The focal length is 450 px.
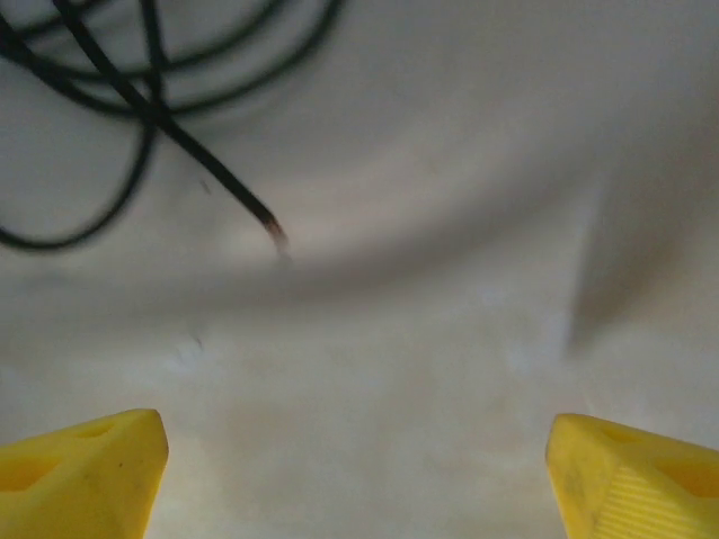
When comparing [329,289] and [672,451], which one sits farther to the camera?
[329,289]

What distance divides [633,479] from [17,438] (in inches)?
5.05

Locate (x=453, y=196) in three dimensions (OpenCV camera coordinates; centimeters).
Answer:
(2.1, -1.7, 10.1)

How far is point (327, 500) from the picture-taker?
0.101 metres

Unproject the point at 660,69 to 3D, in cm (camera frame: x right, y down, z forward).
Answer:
(6.8, -4.5, 10.1)

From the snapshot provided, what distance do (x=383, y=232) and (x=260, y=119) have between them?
0.124 feet

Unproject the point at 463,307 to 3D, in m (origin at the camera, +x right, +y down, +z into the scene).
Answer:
(0.024, 0.009, 0.101)

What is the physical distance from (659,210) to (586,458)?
58mm

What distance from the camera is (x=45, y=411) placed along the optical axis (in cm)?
10.2

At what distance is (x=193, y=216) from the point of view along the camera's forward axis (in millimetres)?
100

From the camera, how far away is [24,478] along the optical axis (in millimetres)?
73

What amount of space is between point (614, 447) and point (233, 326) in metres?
0.079

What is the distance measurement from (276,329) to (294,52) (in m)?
0.063

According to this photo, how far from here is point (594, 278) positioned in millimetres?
101

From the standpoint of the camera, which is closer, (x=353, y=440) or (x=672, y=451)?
(x=672, y=451)

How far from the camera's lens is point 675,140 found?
101 millimetres

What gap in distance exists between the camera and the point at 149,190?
10.0 cm

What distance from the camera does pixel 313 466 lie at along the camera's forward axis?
3.99 inches

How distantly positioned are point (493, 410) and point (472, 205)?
0.047 m

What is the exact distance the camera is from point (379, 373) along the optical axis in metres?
0.101

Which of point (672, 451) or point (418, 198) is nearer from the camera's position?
point (672, 451)
